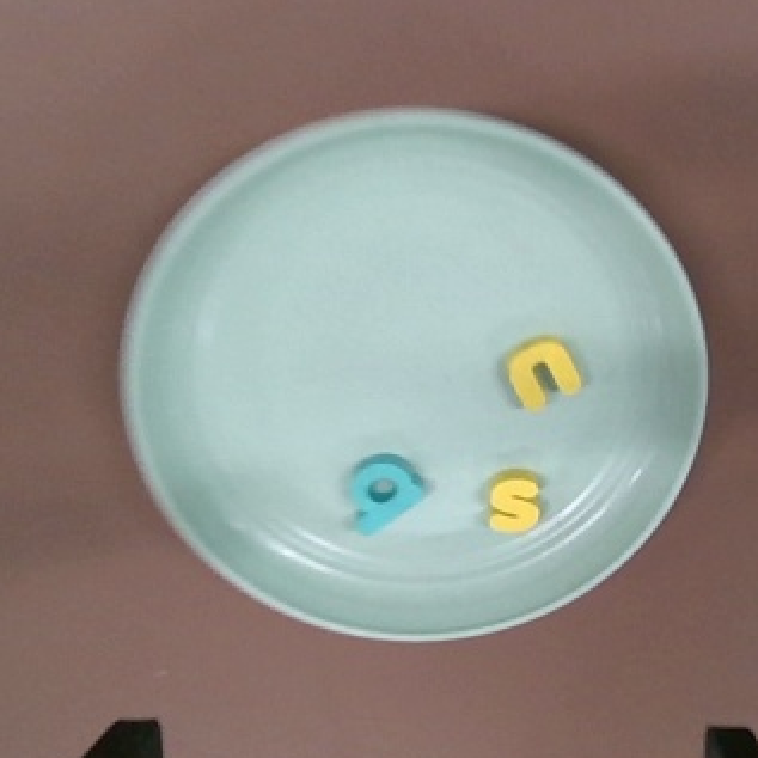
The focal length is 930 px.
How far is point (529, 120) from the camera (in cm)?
30.4
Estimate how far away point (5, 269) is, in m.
0.312
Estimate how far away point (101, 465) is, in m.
0.346
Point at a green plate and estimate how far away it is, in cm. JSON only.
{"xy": [335, 304], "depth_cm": 32.3}
